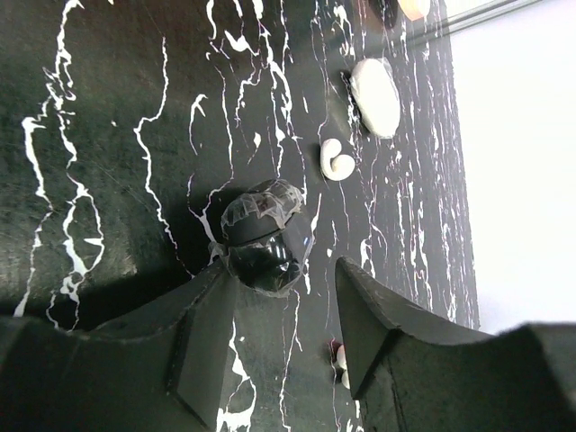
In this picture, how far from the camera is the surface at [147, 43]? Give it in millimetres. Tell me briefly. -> The surface at [147, 43] is at a depth of 129 millimetres.
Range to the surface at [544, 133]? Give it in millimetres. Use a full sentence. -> The camera is separated from the surface at [544, 133] by 722 millimetres.
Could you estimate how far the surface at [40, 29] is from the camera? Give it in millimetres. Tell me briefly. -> The depth at the surface at [40, 29] is 100 millimetres.
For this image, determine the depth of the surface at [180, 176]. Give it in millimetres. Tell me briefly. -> The depth of the surface at [180, 176] is 136 millimetres.
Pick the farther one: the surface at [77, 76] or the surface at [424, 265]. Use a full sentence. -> Ranking the surface at [77, 76] and the surface at [424, 265] by depth, the farther comes out as the surface at [424, 265].
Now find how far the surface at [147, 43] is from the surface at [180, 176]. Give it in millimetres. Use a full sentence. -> From the surface at [180, 176] to the surface at [147, 43] it is 50 millimetres.
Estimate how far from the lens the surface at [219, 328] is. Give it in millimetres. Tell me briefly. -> The depth at the surface at [219, 328] is 111 millimetres.
